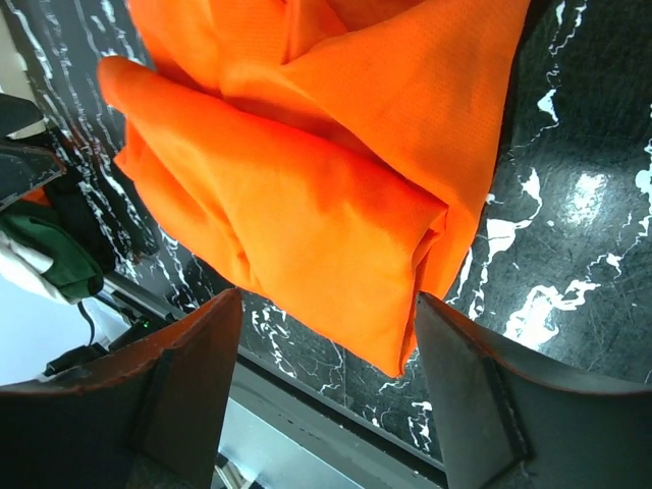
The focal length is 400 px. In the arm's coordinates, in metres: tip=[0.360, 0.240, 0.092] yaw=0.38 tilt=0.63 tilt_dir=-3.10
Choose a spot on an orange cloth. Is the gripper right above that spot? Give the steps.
Orange cloth: pixel (313, 138)
Where the gripper would land: (375, 248)
Error right in the picture ≈ -0.045 m
Error up in the picture ≈ 0.033 m
Picture right, in the arm's axes = (cos(yaw), sin(yaw)) = (cos(0.38), sin(0.38)) = (0.929, 0.371)
Picture up, in the arm's axes = (-sin(yaw), cos(yaw)) = (-0.371, 0.929)
Move = error right * picture right + error up * picture up = -0.045 * (0.929, 0.371) + 0.033 * (-0.371, 0.929) = (-0.054, 0.014) m
Goal = tip + move = (0.360, 0.240) + (-0.054, 0.014) = (0.306, 0.254) m
Distance to move = sqrt((-0.054)^2 + 0.014^2) = 0.056 m
Lined up (within 0.02 m)? 0.056 >= 0.02, so no
